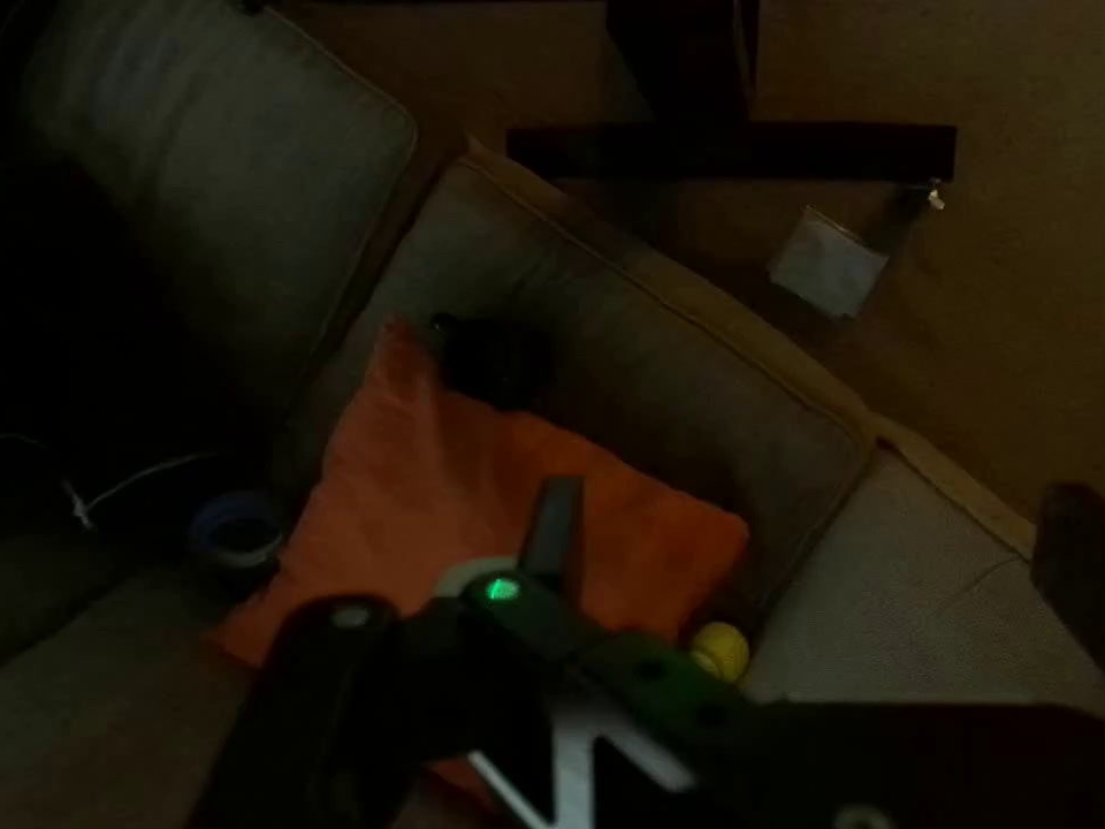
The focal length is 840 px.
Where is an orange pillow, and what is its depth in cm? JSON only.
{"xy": [398, 494], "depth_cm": 76.0}
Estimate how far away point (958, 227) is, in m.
1.245
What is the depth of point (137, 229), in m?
0.958
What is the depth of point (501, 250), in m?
0.905
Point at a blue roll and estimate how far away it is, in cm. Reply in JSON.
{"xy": [237, 531], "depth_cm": 86.4}
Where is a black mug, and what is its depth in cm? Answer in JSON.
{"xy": [493, 359], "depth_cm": 84.8}
